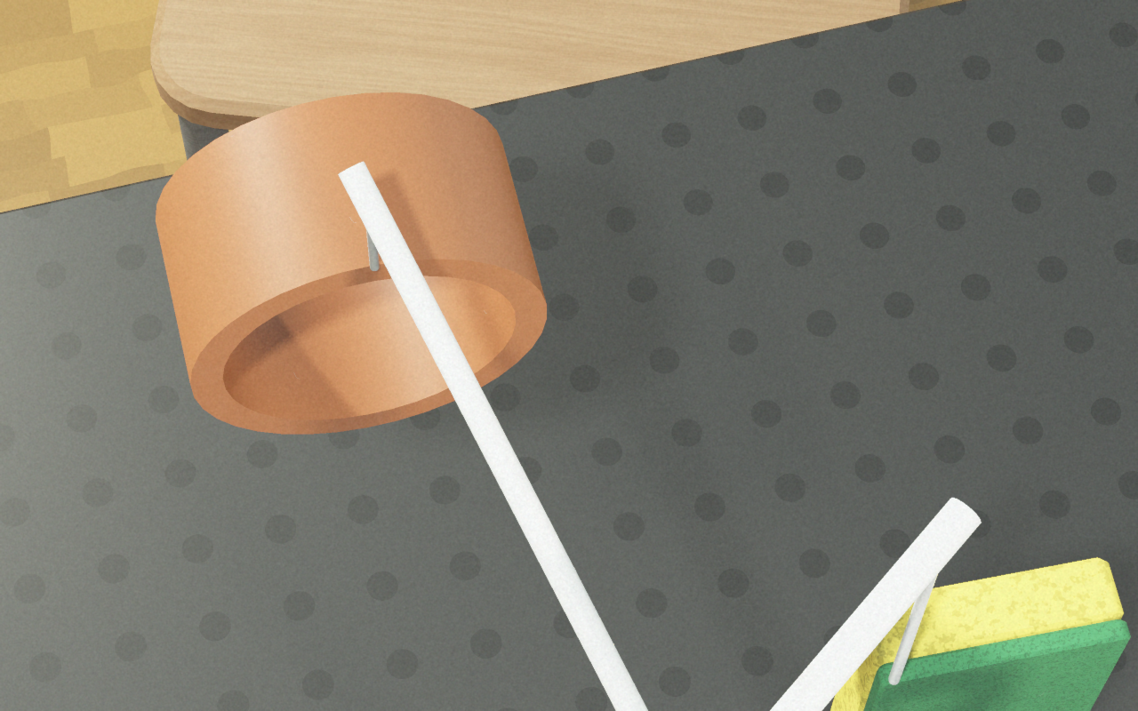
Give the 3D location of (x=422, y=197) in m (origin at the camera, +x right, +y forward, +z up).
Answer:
(-0.036, 0.719, 0.039)

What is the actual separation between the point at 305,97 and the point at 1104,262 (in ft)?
2.220

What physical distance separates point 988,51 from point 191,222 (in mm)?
524

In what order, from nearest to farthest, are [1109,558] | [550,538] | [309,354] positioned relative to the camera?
[550,538], [309,354], [1109,558]

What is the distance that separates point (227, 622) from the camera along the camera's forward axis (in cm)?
106.7

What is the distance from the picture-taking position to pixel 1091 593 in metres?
0.812

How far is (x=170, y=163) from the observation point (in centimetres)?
220.3

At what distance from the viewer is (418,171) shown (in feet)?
2.370

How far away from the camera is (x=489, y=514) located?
3.567 ft

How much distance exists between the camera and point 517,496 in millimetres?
678

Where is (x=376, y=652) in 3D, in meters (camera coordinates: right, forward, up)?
(-0.070, 1.063, -0.107)

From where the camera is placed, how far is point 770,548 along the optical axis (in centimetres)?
108.3

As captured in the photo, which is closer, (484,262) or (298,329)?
(484,262)

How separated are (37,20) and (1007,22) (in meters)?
1.227

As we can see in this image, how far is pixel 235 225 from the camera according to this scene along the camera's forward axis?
2.363 feet

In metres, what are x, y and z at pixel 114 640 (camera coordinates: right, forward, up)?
(-0.164, 1.063, -0.103)

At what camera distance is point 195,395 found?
2.448 ft

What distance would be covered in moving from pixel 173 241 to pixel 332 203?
5.1cm

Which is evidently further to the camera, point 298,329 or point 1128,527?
point 1128,527

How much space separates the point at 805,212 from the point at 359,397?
1.297 ft

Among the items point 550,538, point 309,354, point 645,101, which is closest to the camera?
point 550,538

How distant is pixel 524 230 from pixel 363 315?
67 mm

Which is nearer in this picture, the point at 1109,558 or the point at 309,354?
the point at 309,354
